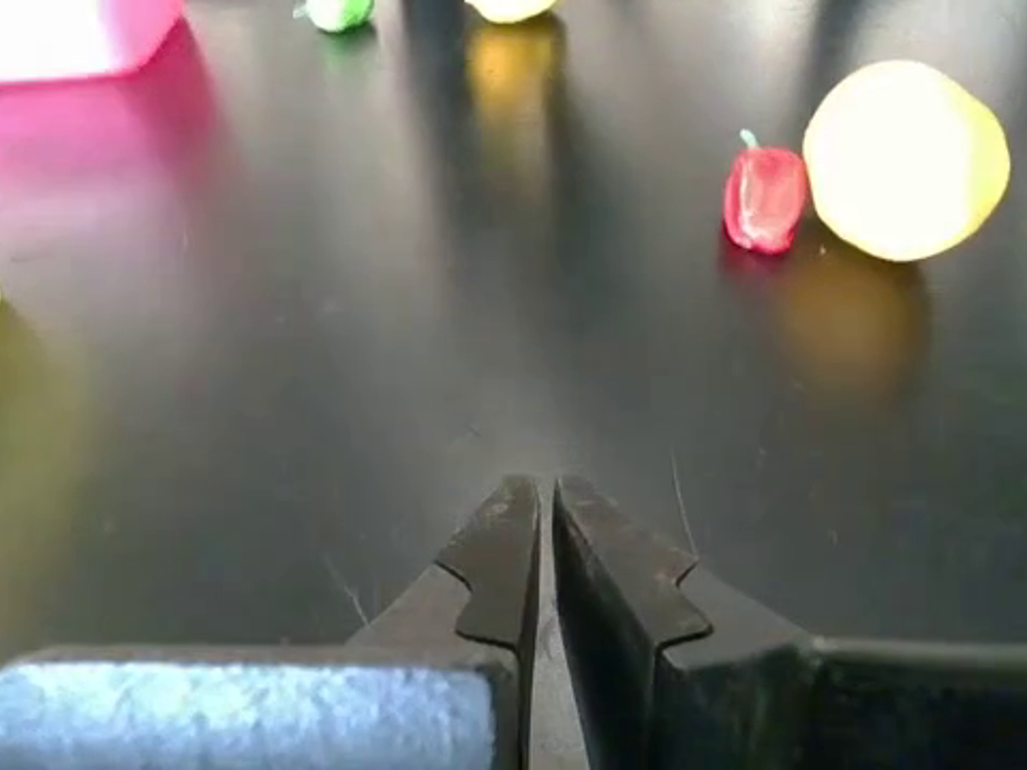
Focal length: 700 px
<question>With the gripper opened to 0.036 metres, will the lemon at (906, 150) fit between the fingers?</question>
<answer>nope</answer>
